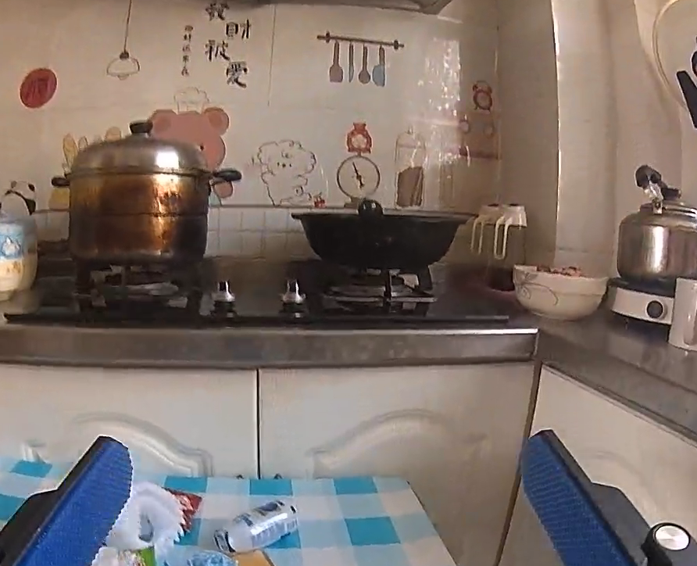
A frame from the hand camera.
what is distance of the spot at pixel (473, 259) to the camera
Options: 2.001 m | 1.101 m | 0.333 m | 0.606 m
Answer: 1.101 m
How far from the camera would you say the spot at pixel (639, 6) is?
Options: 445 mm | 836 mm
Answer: 836 mm
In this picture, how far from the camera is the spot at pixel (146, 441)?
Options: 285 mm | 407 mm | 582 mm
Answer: 582 mm
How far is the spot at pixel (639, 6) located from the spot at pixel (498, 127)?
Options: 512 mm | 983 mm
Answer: 512 mm
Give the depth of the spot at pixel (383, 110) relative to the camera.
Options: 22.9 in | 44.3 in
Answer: 44.3 in
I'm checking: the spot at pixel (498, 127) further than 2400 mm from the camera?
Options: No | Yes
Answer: No
